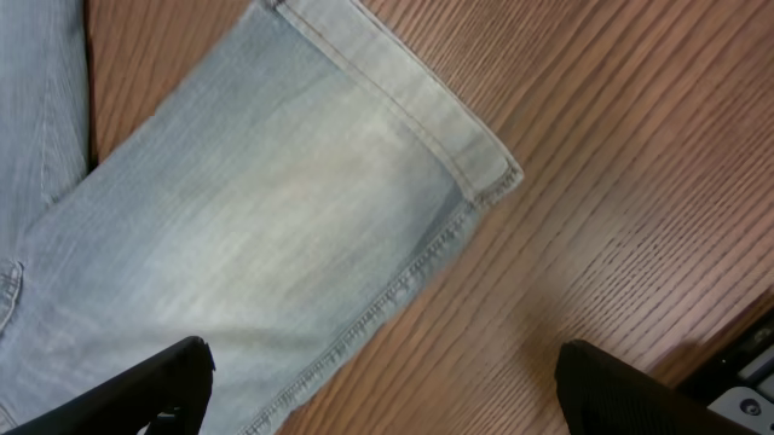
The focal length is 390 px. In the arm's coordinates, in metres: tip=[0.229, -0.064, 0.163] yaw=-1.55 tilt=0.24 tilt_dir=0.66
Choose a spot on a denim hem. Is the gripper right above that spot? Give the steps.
Denim hem: at (450, 239)
Where the gripper would land: (422, 209)
Gap right in the image: about 0.020 m
Gap up in the image: about -0.020 m
Image right, in the arm's axes = (cos(yaw), sin(yaw)) = (cos(-1.55), sin(-1.55)) = (0.021, -1.000)
Image up, in the arm's axes = (-sin(yaw), cos(yaw)) = (1.000, 0.021)
Move = gap right * image right + gap up * image up = 0.020 * (0.021, -1.000) + (-0.020) * (1.000, 0.021) = (-0.020, -0.020) m
Goal = tip + move = (0.229, -0.064) + (-0.020, -0.020) = (0.209, -0.084) m
Distance to move = sqrt((-0.020)^2 + (-0.020)^2) = 0.028 m
Lined up (within 0.02 m)? 0.028 >= 0.02, so no
